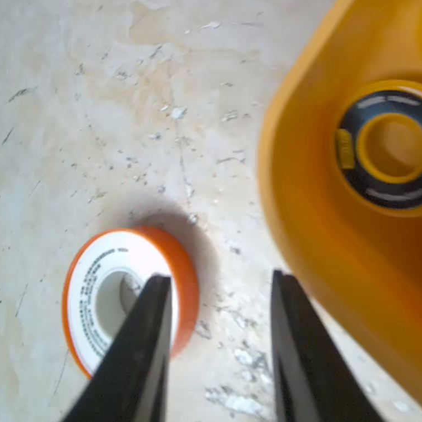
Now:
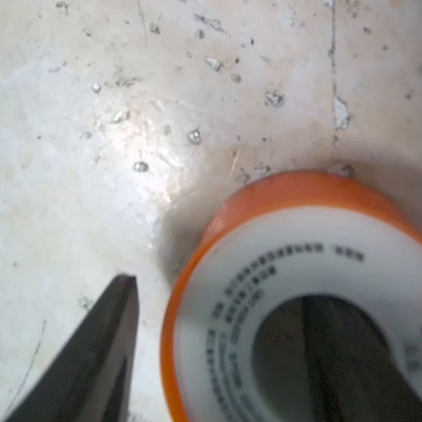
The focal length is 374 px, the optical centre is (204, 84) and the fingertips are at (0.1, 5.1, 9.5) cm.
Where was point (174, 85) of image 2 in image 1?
[120, 192]
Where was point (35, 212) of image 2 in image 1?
[65, 270]
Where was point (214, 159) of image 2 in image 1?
[140, 224]
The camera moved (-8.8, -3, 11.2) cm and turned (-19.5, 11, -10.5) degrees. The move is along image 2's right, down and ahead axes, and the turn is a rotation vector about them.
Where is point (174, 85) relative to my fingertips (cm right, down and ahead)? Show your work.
Same point in image 1: (120, 192)
Lens distortion: small
Corrected for the turn = (120, 192) rotated by (19.5, -11, 10.5) degrees = (37, 41)
Disparity in x = 37 − 174 = -137 px
Pixels from centre = 37 − 204 = -167 px
Depth = (focal length × move right − pixels from centre × move ahead) / disparity = (374 × (-8.8) − (-167) × 11.2) / (-137) = (-3291.2 − (-1870.4)) / (-137) = -1420.8 / (-137) = 10.4 cm
Right of the camera = (x − centre x) × depth / focal length = (174 − 204) × 10.4 / 374 = -0.8 cm
Down from the camera = (y − centre y) × depth / focal length = (85 − 84) × 10.4 / 374 = 0.0 cm
Offset = (right, down, depth) − fingertips = (-0.8, 0.0, 10.4) − (0.1, 5.1, 9.5) = (-0.9, -5.1, 0.9) cm
Between the fingers? no
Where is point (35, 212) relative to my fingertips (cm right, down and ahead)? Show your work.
Same point in image 1: (65, 270)
Lens distortion: small, but non-square pixels can throw off triangulation
Depth ≈ 11.4 cm
Right of the camera ≈ -5.2 cm
Down from the camera ≈ 3.7 cm
Offset = (right, down, depth) − fingertips = (-5.2, 3.7, 11.4) − (0.1, 5.1, 9.5) = (-5.3, -1.4, 1.9) cm
Between the fingers? no
